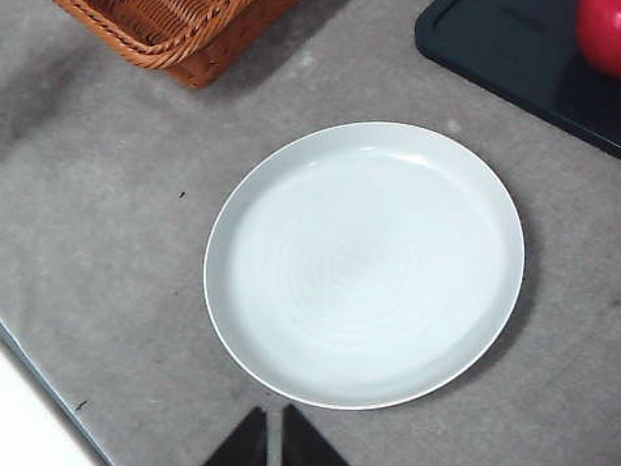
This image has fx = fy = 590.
On a centred gripper, which side is a bumper pad against the tray at (522, 38) least needed, left or right?
(1) left
(2) right
-> 1
Was the camera aimed too far left to have the tray at (522, 38) centred?
(1) yes
(2) no
-> 1
